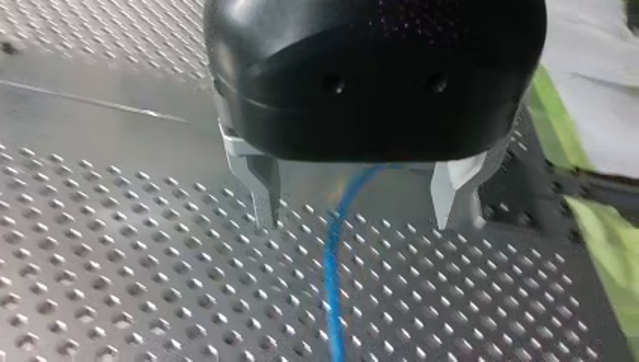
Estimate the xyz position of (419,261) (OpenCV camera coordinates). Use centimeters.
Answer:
(6.7, 4.7, 32.4)

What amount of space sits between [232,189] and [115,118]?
0.378 ft

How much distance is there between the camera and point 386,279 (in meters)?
0.31

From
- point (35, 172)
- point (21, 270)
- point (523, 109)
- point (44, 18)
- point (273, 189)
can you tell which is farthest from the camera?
point (523, 109)

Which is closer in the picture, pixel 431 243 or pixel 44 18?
pixel 431 243

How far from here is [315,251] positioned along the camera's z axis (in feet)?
1.02

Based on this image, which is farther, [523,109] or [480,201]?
[523,109]

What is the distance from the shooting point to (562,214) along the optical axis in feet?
1.29

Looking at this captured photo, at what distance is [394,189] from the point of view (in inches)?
14.64

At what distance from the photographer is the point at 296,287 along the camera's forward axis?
288 mm

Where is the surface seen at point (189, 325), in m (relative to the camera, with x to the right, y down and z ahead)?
(-0.076, 0.073, 0.257)

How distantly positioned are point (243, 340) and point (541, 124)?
39.6 centimetres

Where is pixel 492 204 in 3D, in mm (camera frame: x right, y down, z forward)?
(138, 7, 377)

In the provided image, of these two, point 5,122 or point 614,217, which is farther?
point 614,217

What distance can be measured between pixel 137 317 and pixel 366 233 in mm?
160

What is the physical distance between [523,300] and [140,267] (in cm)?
25.4

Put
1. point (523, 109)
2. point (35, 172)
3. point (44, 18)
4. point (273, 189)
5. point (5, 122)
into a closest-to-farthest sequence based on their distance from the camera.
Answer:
1. point (273, 189)
2. point (35, 172)
3. point (5, 122)
4. point (44, 18)
5. point (523, 109)

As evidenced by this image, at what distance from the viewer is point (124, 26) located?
1.498 ft

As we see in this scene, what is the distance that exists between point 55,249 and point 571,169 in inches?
17.18

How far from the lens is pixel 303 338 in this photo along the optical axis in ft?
0.87

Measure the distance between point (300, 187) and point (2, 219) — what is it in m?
0.19

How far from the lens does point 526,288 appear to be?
0.33m

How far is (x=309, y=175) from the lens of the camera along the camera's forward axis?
0.36 metres
